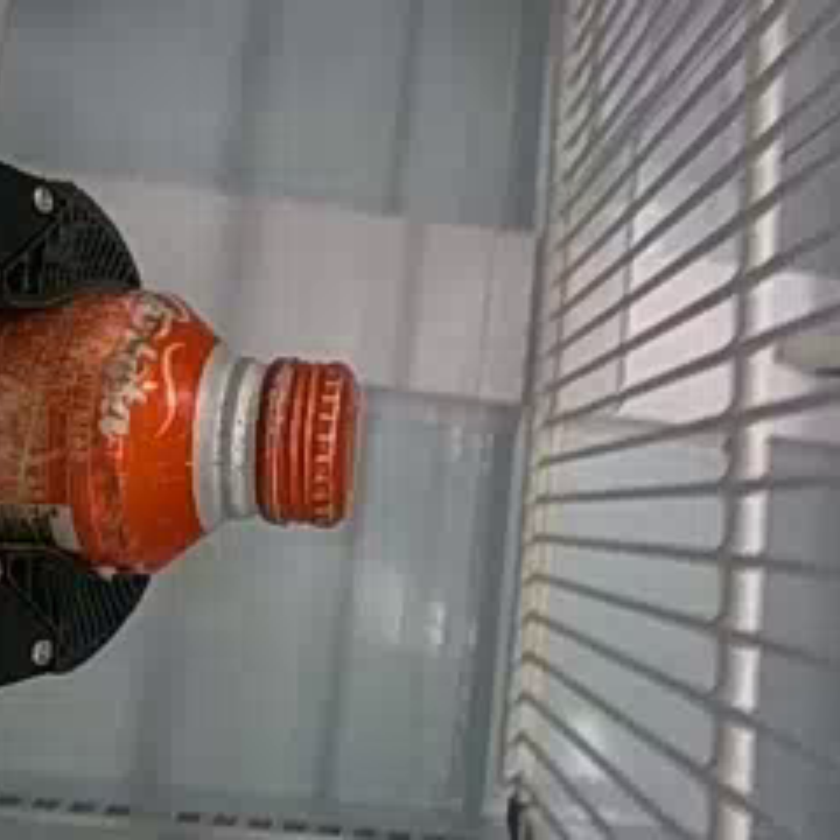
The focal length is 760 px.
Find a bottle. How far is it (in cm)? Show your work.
Position in the image: (71, 428)
Edge pixels: (52, 309), (52, 547)
Size in pixels = 547 - 309 = 238 px
Physical size: about 4.6 cm
Depth = focal length * physical size / size in pixels = 760 * 4.6 / 238 = 14.7 cm
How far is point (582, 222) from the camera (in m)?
0.316
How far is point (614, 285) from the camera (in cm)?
31.9
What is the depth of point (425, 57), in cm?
38.2
